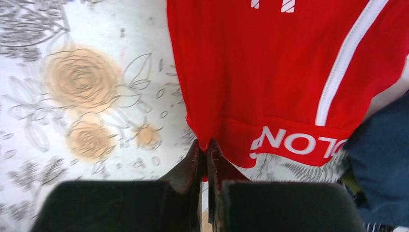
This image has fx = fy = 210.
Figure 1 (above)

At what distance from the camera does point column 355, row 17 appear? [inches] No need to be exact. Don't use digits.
five inches

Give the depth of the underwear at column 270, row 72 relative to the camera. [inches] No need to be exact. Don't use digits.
six inches

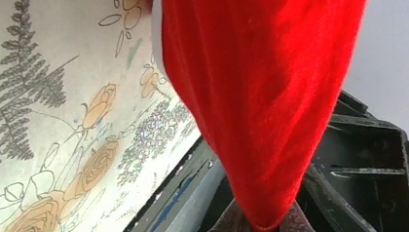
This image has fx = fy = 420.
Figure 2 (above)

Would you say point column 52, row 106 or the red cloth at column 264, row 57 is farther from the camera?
point column 52, row 106

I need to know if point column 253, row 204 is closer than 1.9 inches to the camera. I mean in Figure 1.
yes

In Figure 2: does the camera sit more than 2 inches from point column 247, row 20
yes

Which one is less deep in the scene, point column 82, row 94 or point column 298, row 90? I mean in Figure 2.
point column 298, row 90

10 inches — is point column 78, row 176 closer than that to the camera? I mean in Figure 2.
yes

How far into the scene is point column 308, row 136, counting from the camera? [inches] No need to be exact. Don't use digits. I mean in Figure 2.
four inches

